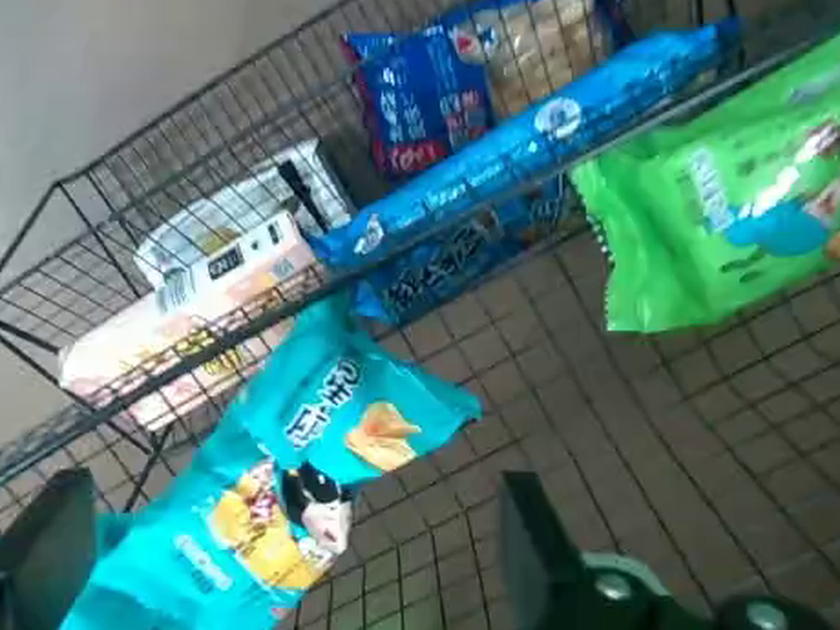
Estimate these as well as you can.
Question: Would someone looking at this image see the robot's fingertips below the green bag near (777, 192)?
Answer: Yes.

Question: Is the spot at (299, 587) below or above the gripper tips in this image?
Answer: In the image, the spot at (299, 587) is below the gripper tips.

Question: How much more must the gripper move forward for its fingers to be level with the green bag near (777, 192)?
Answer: For the fingertips to be even with the green bag near (777, 192), the arm must advance 1.4 cm.

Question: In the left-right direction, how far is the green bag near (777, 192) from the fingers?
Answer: Compared with the fingertips, the green bag near (777, 192) sits off to the side by 10.9 cm to the right.

